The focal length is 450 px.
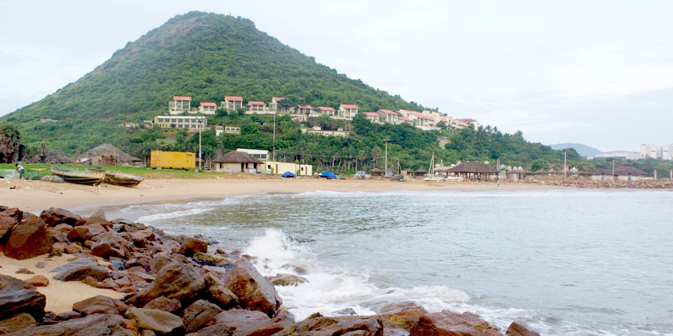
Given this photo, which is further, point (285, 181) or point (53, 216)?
point (285, 181)

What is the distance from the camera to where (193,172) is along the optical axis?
39.8m

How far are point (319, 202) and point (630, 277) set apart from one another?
61.9 feet

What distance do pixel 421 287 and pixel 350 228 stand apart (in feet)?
26.6

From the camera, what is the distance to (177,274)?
513 centimetres

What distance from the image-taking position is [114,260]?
705 centimetres

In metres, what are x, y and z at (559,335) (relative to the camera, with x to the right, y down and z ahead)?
(2.95, 2.22, 5.98)

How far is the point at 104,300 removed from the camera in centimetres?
457

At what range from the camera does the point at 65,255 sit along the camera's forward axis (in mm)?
6652

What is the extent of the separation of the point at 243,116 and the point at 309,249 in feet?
227

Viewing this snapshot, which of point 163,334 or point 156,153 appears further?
point 156,153

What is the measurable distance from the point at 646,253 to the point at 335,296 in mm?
10091

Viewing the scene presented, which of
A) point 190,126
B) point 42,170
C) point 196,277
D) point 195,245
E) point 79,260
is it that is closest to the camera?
point 196,277

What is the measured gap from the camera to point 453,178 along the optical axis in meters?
62.6

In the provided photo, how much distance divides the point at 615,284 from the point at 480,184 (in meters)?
51.0

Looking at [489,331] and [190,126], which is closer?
[489,331]

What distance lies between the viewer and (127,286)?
5.80m

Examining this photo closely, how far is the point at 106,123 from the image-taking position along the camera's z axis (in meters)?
73.9

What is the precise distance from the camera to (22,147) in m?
36.3

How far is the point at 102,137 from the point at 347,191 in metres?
42.4

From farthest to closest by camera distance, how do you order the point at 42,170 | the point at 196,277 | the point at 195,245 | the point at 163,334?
the point at 42,170, the point at 195,245, the point at 196,277, the point at 163,334

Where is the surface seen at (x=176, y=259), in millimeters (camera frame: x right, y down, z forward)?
(-2546, 1456, 7195)

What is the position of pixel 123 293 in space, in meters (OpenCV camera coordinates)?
(-2.62, 1.54, 5.55)
